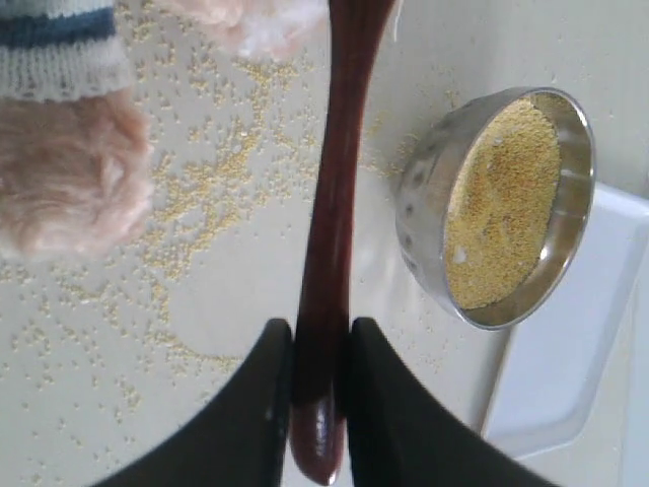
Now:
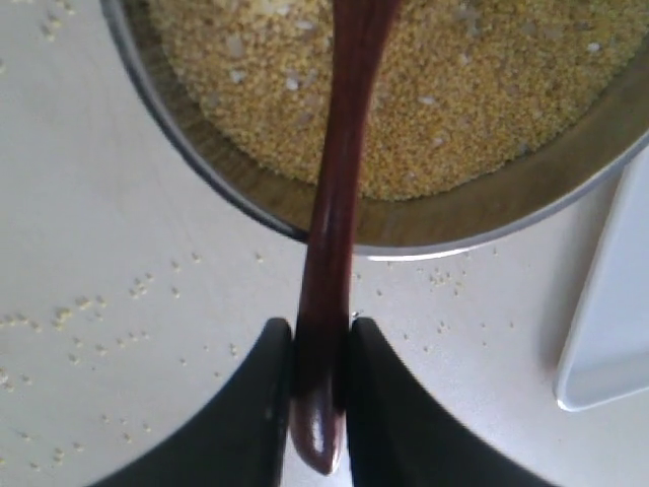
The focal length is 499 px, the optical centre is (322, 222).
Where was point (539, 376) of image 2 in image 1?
hidden
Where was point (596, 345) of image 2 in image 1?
[503, 421]
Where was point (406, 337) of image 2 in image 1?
hidden
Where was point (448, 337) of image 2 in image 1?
hidden
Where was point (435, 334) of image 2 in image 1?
hidden
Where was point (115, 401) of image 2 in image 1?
hidden
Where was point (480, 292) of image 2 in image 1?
[449, 374]
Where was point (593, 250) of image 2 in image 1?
[503, 354]
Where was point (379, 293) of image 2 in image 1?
hidden
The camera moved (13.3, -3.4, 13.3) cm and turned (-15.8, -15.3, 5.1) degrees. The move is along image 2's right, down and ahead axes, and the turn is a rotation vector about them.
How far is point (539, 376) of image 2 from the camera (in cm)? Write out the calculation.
Match in image 1: hidden, so can't triangulate
Estimated depth ≈ 28.2 cm
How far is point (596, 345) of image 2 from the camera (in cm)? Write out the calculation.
Match in image 1: (503, 421)
Lens distortion: small
Corrected for the turn = (503, 421) rotated by (15.8, 15.3, -5.1) degrees = (668, 267)
Shift in y = 267 - 345 = -78 px
Pixels from centre = 267 - 222 = 45 px
Depth = (focal length * move down - pixels from centre * move ahead) / shift = (499 * (-3.4) - 45 * 13.3) / (-78) = (-1696.6 - 598.5) / (-78) = -2295.1 / (-78) = 29.4 cm
